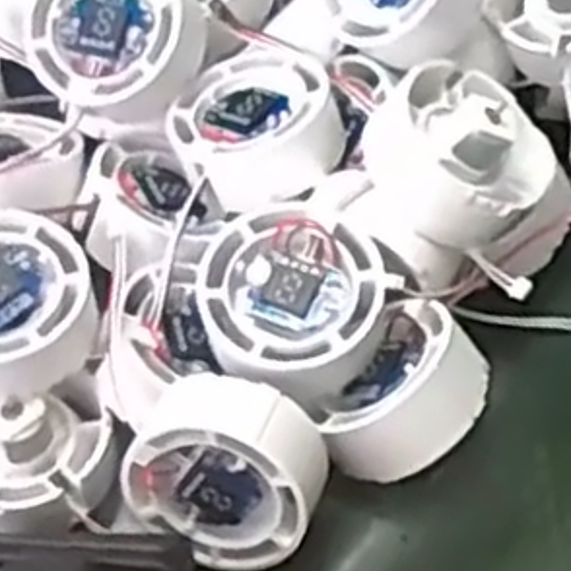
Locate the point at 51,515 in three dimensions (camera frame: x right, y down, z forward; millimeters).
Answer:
(-69, 68, 362)

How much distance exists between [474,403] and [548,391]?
53 millimetres

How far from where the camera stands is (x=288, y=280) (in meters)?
0.367

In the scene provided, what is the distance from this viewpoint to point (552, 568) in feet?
1.202

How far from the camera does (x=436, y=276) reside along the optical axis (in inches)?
15.03

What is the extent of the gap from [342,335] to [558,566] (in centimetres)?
9.6

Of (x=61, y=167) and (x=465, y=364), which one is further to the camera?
(x=61, y=167)

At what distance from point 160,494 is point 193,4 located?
16.6cm

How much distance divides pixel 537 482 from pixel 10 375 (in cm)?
16.3

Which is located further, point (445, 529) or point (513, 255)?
point (513, 255)

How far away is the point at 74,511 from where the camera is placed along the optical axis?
0.369 metres

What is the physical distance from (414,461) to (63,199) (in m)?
0.146

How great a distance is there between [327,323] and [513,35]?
12.6 centimetres

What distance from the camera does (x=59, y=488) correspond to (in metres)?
0.367

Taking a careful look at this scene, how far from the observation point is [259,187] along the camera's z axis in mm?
398

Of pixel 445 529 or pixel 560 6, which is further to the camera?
pixel 560 6

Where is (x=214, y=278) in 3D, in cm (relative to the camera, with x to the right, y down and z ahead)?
(-2.1, -0.2, 36.4)

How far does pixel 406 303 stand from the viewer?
0.378m

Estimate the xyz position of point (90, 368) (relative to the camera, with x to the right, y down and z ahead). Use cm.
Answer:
(-5.9, 2.5, 37.4)

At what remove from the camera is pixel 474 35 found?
16.42 inches

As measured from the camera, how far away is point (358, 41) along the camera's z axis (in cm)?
41.0
